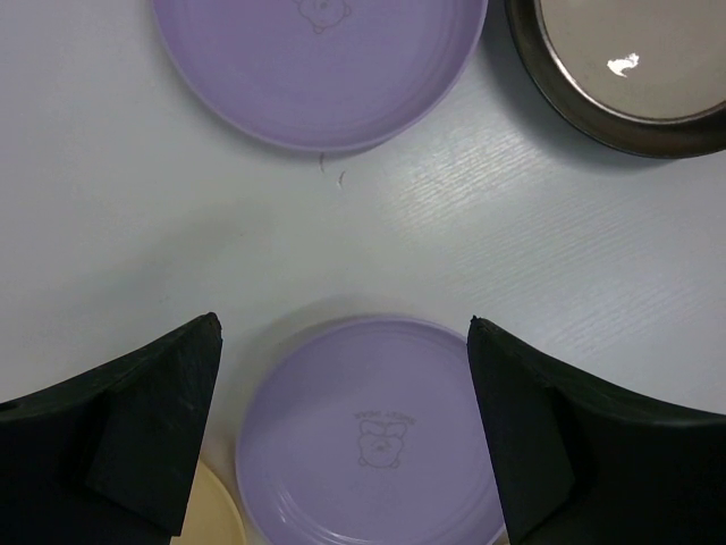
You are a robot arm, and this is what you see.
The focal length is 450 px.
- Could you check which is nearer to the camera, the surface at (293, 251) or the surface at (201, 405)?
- The surface at (201, 405).
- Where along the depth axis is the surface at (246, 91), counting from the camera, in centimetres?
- 28.1cm.
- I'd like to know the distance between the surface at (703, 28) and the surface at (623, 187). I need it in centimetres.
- 11.5cm.
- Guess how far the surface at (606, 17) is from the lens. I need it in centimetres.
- 29.1cm.
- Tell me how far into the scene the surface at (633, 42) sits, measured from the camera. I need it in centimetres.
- 29.4cm.
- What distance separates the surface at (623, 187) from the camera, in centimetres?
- 30.6cm.
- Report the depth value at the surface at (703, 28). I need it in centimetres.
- 29.5cm.
